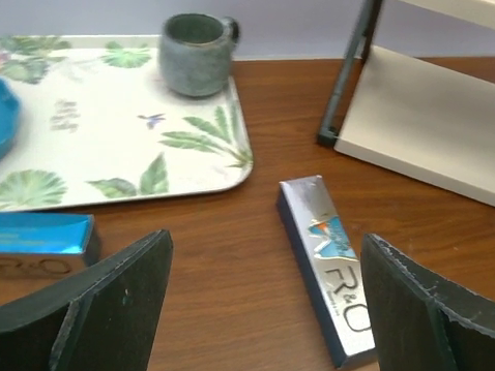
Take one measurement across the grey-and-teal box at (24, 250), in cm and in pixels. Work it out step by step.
Real size ≈ 6.1 cm
Edges: (24, 277), (25, 212)
Size in pixels = √((25 - 24)² + (277 - 212)²) = 65 px
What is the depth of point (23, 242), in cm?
33.9
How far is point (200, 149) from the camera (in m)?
0.492
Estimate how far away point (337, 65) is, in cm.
65.7
